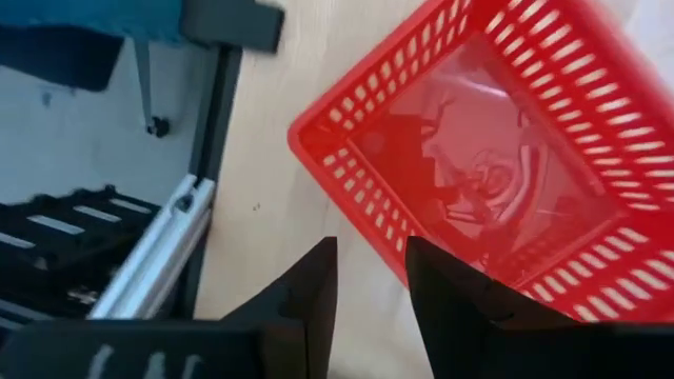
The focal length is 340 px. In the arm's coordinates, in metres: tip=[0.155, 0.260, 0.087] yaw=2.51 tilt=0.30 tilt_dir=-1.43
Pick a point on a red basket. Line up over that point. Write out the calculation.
Red basket: pixel (486, 142)
Spot straight below the gripper: (389, 205)
Error right in the image ≈ 0.050 m
Error up in the image ≈ 0.034 m
Image right, in the arm's axes = (cos(yaw), sin(yaw)) = (cos(2.51), sin(2.51)) = (-0.807, 0.590)
Image up, in the arm's axes = (-sin(yaw), cos(yaw)) = (-0.590, -0.807)
Move = error right × image right + error up × image up = 0.050 × (-0.807, 0.590) + 0.034 × (-0.590, -0.807) = (-0.060, 0.002) m
Target = tip + move = (0.155, 0.260) + (-0.060, 0.002) = (0.095, 0.262) m
Distance to move = √((-0.060)² + 0.002²) = 0.060 m
Lined up before moving (within 0.02 m)? 0.060 ≥ 0.02, so no
